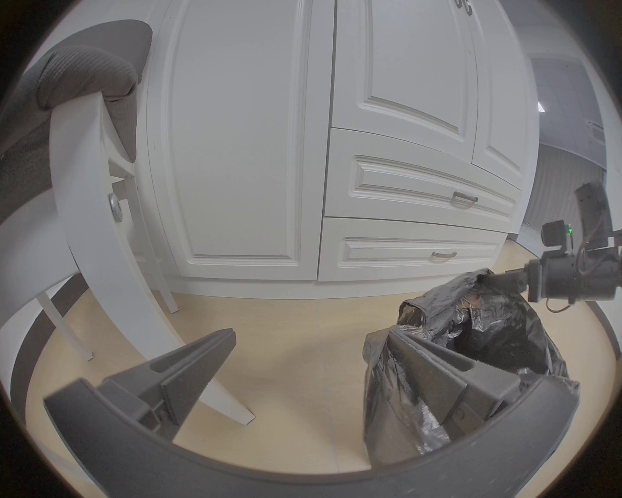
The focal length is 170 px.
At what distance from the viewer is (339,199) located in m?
0.345

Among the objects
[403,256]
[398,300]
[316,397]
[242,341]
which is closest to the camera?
[316,397]

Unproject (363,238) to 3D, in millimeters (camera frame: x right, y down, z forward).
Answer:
(128, -27, 399)

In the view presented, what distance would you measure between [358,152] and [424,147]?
0.530ft

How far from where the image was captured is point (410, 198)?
351mm

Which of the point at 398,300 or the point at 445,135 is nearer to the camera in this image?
the point at 445,135

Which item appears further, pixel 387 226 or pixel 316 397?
pixel 387 226

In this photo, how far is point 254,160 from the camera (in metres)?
0.294

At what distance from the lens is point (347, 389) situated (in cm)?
27.6

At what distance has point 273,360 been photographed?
327 millimetres

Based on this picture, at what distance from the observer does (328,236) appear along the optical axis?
38.7 cm

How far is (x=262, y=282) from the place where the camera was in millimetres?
447

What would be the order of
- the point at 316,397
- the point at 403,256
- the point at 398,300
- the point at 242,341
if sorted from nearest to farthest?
the point at 316,397 < the point at 242,341 < the point at 403,256 < the point at 398,300

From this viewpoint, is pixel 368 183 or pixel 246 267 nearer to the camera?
pixel 368 183

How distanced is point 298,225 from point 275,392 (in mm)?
353

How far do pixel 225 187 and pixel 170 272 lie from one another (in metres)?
0.321

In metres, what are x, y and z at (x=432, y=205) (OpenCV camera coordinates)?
(0.311, -0.111, 0.362)

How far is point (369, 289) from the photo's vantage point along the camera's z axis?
19.45 inches

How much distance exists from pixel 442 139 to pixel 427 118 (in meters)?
0.063

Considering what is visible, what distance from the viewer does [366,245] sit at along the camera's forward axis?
0.409 meters

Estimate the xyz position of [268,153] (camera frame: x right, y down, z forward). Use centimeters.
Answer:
(-8.1, -18.3, 29.0)

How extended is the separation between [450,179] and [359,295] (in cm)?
41.7

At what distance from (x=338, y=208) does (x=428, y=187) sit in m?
0.231
